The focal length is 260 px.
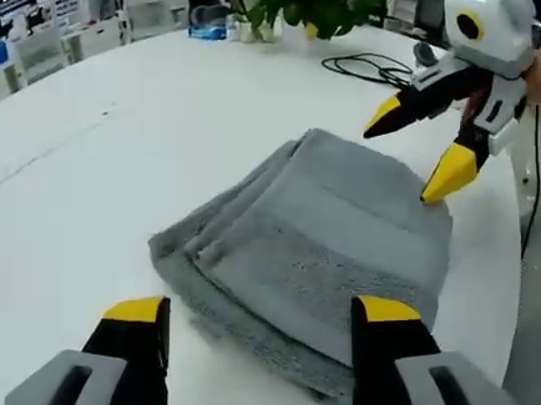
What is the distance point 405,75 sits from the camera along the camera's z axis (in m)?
0.560

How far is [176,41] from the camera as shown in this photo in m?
0.740

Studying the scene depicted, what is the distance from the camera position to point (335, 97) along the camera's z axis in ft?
1.371

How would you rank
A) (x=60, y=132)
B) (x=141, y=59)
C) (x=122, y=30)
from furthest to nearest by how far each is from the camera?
(x=122, y=30)
(x=141, y=59)
(x=60, y=132)

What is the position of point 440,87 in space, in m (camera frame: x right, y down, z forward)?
(0.154, -0.100, 0.185)

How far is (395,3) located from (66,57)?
21.628 ft

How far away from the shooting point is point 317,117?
361 millimetres

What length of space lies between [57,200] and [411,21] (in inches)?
274.19

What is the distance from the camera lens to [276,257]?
0.515 feet

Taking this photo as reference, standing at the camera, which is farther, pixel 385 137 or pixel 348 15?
pixel 348 15

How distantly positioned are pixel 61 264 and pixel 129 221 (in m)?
0.078

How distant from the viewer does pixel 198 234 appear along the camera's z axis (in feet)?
0.553

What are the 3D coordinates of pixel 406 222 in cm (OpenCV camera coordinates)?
(9.8, 1.6, 17.2)

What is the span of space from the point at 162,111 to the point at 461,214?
0.422 meters

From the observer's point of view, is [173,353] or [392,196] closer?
[173,353]

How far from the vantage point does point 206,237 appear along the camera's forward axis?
0.546ft

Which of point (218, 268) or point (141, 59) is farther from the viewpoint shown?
point (141, 59)

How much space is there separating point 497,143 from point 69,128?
0.529 metres

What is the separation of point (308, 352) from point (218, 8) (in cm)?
91.1

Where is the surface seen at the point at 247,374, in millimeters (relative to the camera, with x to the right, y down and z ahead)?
(-14, 105, 136)

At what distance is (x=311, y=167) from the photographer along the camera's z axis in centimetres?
20.4

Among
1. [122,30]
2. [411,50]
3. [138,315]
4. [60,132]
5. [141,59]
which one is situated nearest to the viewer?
[138,315]

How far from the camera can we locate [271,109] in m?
0.370
